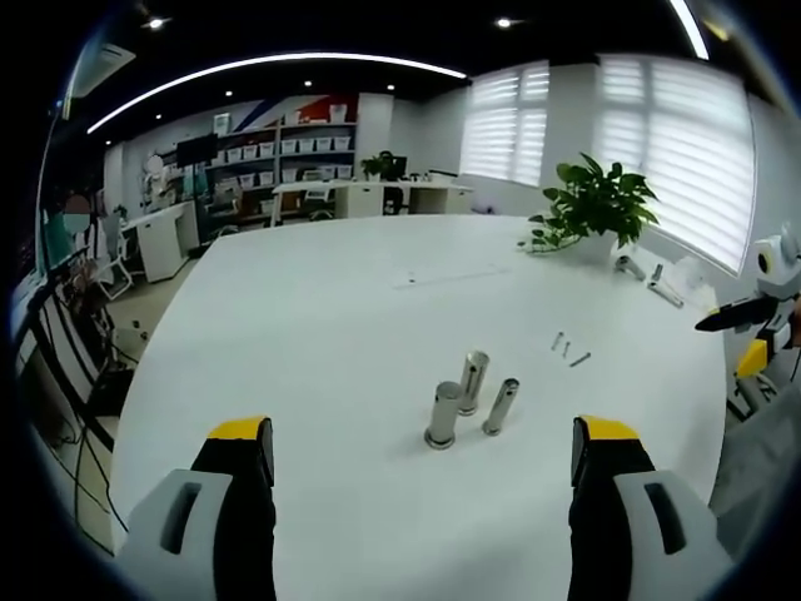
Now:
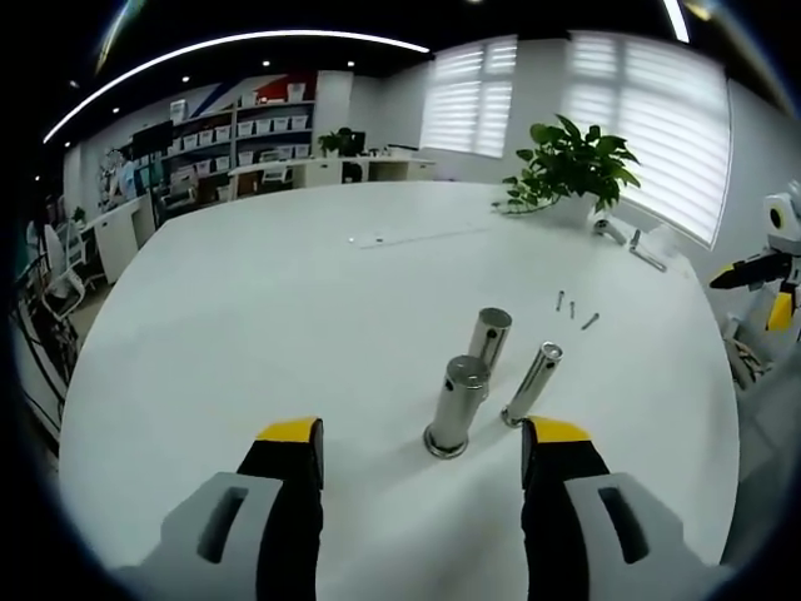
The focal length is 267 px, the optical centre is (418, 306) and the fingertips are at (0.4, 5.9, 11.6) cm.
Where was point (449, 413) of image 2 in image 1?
[440, 418]
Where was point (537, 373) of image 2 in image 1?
[502, 398]
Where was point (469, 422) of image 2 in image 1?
[453, 425]
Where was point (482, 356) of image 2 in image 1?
[468, 383]
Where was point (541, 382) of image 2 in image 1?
[506, 404]
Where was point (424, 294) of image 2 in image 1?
[442, 332]
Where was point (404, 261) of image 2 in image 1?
[430, 301]
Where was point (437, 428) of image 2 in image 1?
[433, 429]
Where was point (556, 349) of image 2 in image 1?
[515, 383]
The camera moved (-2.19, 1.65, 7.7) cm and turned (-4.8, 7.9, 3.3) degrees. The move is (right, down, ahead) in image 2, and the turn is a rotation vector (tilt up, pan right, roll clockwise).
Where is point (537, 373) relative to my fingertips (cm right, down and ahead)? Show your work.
In image 1: (502, 398)
Lens distortion: small
With the camera's turn undone = (502, 398) rotated by (4.8, -7.9, -3.3) degrees = (466, 367)
Shift in x = 466 − 537 = -71 px
Pixels from centre = 466 − 418 = 48 px
Depth = (focal length × move right − pixels from centre × move ahead) ÷ shift = (267 × (-2.19) − 48 × 7.7) ÷ (-71) = (-584.73 − 369.6) ÷ (-71) = -954.33 ÷ (-71) = 13.4 cm
Right of the camera ≈ 6.6 cm
Down from the camera ≈ 3.8 cm
Offset = (right, down, depth) − fingertips = (6.6, 3.8, 13.4) − (0.4, 5.9, 11.6) = (6.2, -2.1, 1.8) cm
Between the fingers? no
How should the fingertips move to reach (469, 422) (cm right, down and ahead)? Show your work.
In image 1: (453, 425)
Lens distortion: small
With the camera's turn undone = (453, 425) rotated by (4.8, -7.9, -3.3) degrees = (421, 397)
Shift in x = 421 − 469 = -48 px
Pixels from centre = 421 − 418 = 3 px
Depth = (focal length × move right − pixels from centre × move ahead) ÷ shift = (267 × (-2.19) − 3 × 7.7) ÷ (-48) = (-584.73 − 23.1) ÷ (-48) = -607.83 ÷ (-48) = 12.7 cm
Right of the camera ≈ 2.7 cm
Down from the camera ≈ 6.0 cm
Offset = (right, down, depth) − fingertips = (2.7, 6.0, 12.7) − (0.4, 5.9, 11.6) = (2.3, 0.1, 1.1) cm
Between the fingers? maybe
